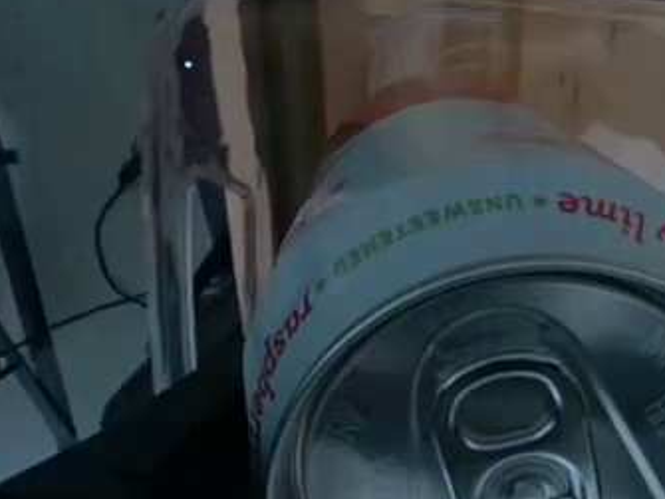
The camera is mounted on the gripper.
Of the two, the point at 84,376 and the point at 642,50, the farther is the point at 84,376.
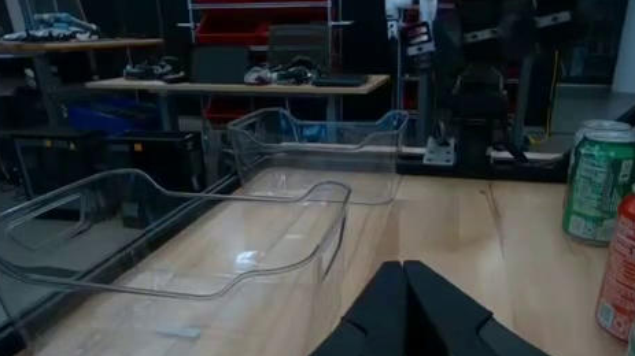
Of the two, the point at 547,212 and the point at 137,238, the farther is the point at 547,212.
